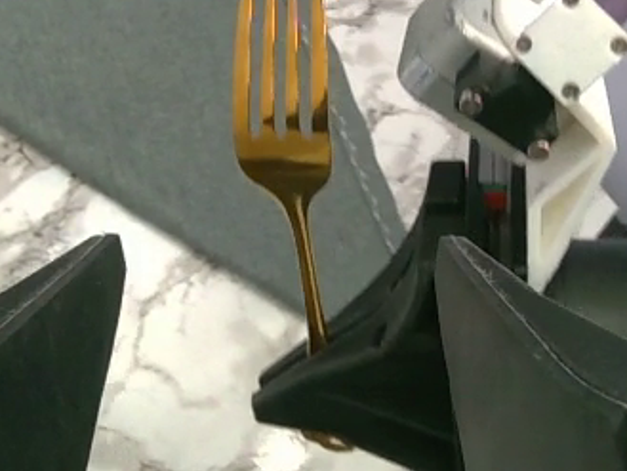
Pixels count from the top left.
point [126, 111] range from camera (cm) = 49.5
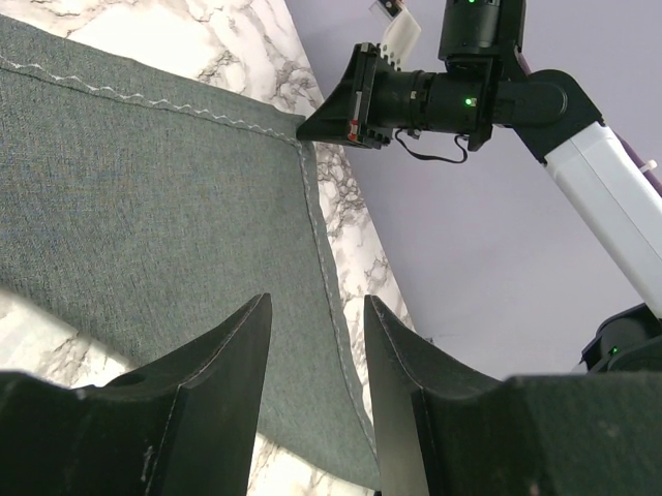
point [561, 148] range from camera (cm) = 34.1
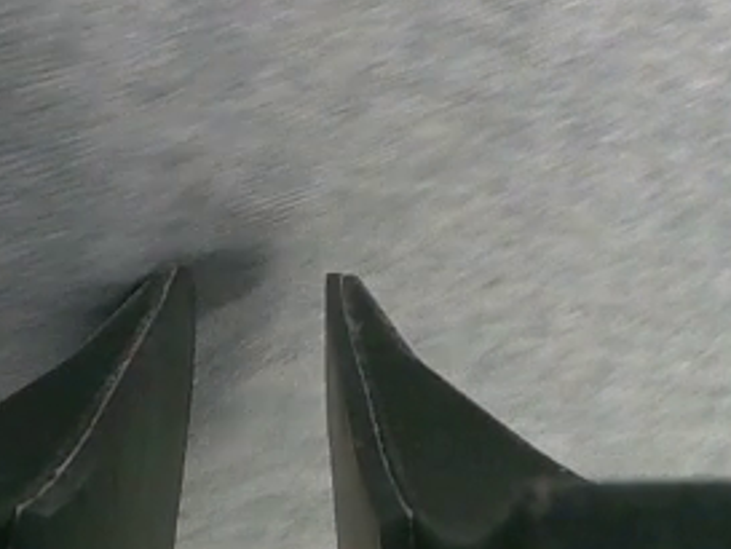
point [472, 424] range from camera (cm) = 9.3
